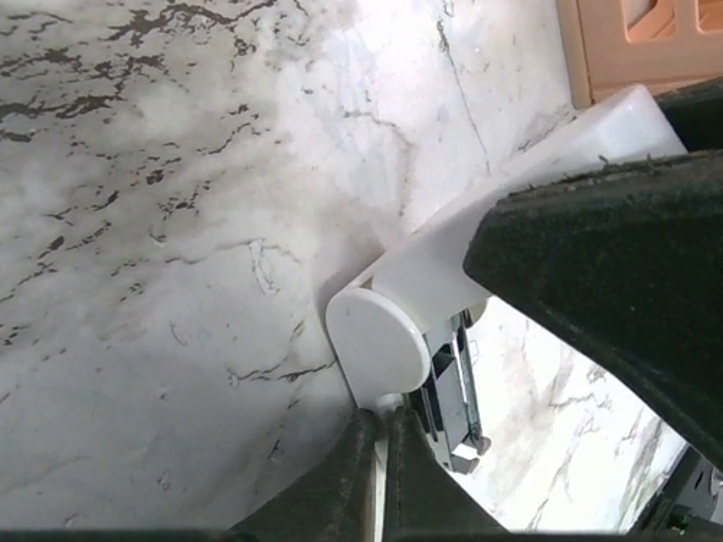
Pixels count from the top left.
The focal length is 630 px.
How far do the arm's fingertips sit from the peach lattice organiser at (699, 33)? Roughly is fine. approx 14 cm
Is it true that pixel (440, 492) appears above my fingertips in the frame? no
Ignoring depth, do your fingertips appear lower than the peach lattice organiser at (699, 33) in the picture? yes
